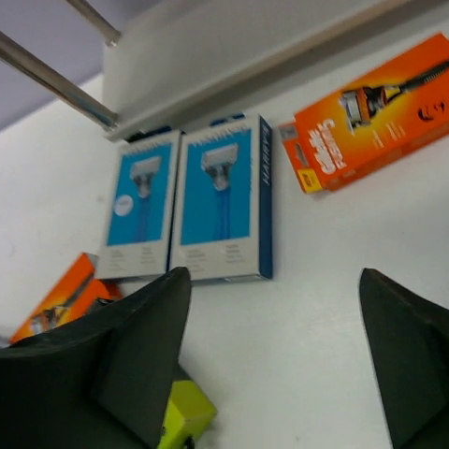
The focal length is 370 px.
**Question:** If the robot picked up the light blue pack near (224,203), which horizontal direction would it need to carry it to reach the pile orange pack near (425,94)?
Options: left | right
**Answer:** right

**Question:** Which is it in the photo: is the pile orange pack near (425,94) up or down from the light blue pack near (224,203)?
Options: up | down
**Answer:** up

